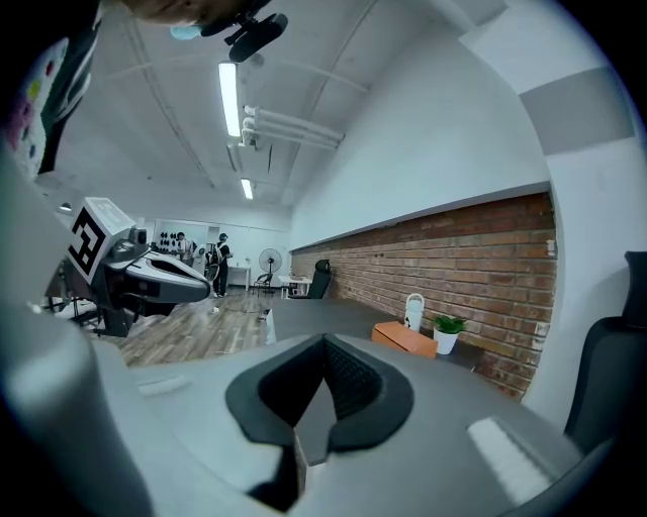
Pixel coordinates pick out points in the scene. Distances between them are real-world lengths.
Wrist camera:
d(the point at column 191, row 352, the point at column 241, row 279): 377 centimeters
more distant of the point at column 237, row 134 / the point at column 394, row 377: The point at column 237, row 134
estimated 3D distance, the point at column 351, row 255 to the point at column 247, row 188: 350 centimeters
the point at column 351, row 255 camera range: 169 centimeters
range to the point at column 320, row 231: 226 centimeters
